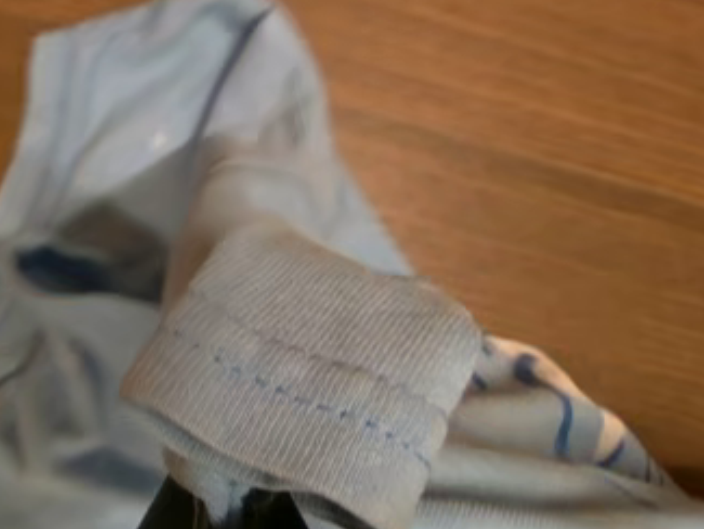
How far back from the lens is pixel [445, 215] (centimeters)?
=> 28.1
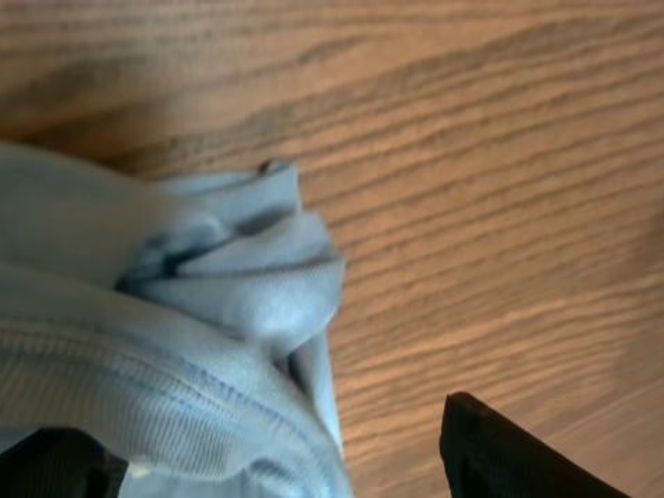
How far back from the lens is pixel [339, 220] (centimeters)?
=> 15.7
